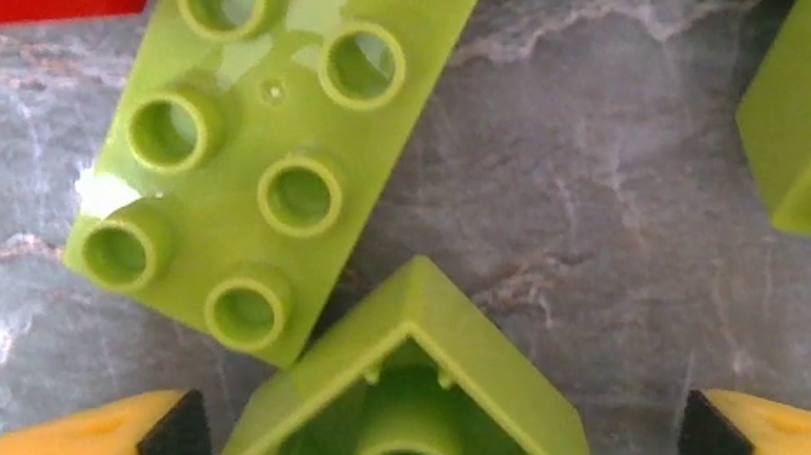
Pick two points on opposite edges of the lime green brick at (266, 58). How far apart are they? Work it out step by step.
Actual size ~ 3.1 cm
Edges: (159, 5), (411, 131)
Apparent size = sqrt((411 - 159)**2 + (131 - 5)**2) = 282 px
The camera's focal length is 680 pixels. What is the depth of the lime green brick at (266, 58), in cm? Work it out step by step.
Distance = focal length * actual size / apparent size = 680 * 3.1 / 282 = 7.5 cm
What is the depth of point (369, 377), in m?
0.071
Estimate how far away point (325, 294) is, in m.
0.082
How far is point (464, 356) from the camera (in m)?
0.071
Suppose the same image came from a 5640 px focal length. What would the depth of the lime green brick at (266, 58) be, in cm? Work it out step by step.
Distance = focal length * actual size / apparent size = 5640 * 3.1 / 282 = 62.0 cm
